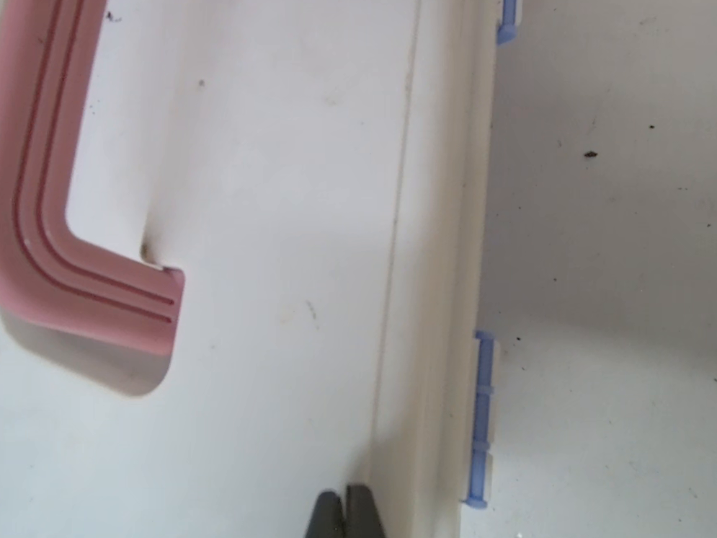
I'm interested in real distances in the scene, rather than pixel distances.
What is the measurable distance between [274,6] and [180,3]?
3.6 centimetres

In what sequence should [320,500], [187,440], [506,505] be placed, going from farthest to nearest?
[506,505] > [187,440] > [320,500]

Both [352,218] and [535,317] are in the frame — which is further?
[535,317]

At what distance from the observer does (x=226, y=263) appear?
114 mm

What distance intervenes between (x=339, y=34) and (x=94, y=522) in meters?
0.12

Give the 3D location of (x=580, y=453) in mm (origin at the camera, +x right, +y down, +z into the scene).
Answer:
(91, 71, 209)

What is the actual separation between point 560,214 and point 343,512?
177 millimetres

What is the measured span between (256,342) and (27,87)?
0.07 meters

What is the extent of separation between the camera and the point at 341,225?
0.11 metres

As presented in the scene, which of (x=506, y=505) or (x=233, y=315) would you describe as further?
(x=506, y=505)

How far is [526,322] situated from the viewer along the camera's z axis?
0.723 ft

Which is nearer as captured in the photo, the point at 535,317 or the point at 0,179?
the point at 0,179

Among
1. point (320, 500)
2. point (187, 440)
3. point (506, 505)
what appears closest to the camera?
point (320, 500)

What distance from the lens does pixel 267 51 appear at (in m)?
0.12

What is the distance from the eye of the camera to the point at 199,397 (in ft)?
0.37

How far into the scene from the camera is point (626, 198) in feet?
0.72

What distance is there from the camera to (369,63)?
0.11m

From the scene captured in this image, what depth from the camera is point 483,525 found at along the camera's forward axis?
21.3cm

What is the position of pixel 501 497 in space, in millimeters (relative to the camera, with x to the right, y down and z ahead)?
(60, 90, 213)

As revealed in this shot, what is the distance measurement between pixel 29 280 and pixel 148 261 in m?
0.03

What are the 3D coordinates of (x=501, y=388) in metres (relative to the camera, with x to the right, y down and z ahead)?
(0.063, 0.049, 0.219)

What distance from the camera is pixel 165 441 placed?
11.2 centimetres

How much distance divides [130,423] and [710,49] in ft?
0.88
